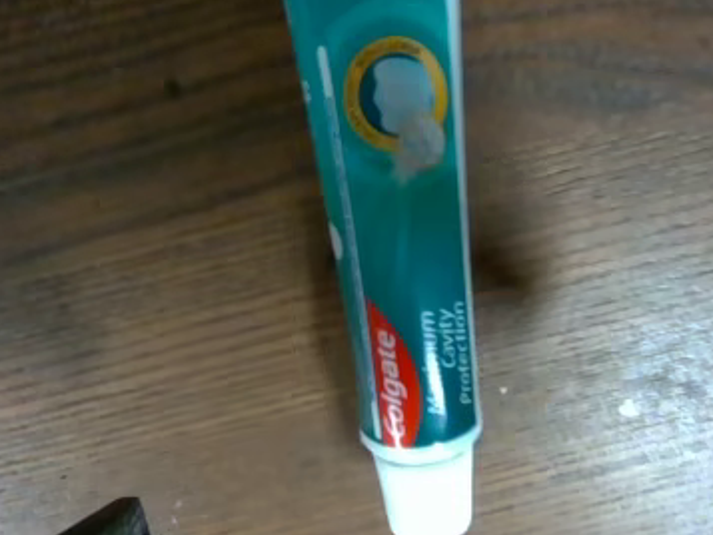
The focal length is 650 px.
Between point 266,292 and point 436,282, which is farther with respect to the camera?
point 266,292

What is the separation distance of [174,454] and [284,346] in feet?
0.107

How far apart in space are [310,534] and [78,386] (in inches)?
2.21

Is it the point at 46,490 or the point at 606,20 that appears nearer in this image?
the point at 606,20

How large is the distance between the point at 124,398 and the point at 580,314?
0.089 m

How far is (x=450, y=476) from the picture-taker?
0.109 metres

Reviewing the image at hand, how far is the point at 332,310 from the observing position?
0.122m

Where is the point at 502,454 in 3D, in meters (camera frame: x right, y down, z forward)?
(0.031, 0.039, 0.132)

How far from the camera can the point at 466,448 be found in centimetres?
10.8

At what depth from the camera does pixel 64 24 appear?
107 mm

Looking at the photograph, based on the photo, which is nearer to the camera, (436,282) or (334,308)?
(436,282)

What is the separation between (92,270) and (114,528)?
51 mm

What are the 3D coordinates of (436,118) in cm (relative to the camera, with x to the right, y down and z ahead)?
(1.2, -2.1, 9.3)

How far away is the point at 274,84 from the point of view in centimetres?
11.0

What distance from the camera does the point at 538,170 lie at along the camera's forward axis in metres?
0.114

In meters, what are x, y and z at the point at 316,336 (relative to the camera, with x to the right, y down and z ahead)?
(-0.007, 0.013, 0.123)

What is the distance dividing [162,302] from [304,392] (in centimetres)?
3.1

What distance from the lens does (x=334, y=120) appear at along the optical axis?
3.70 inches

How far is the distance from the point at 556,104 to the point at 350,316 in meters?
0.051

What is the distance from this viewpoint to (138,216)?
4.60 inches

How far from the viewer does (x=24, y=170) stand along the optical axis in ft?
0.376
